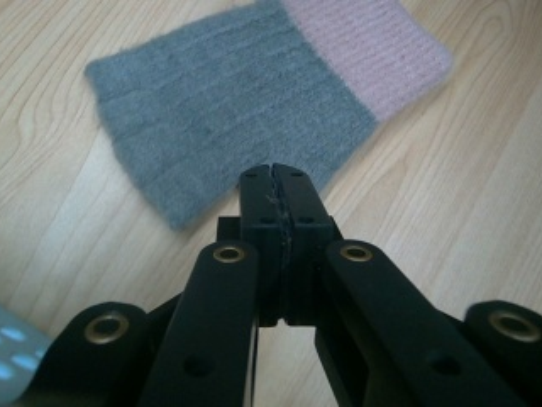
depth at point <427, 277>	0.17 m
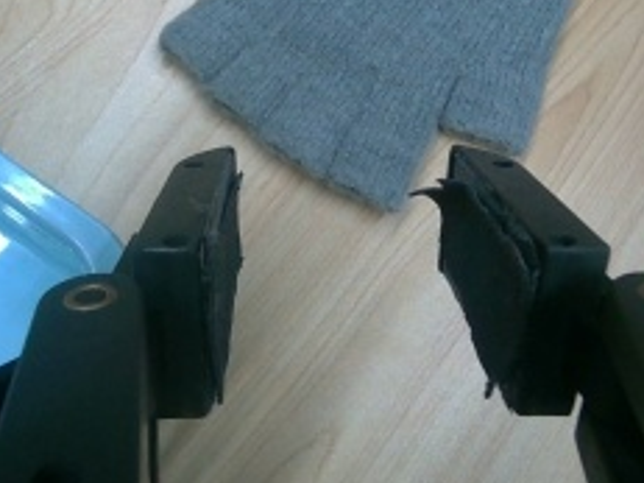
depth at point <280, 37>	0.19 m
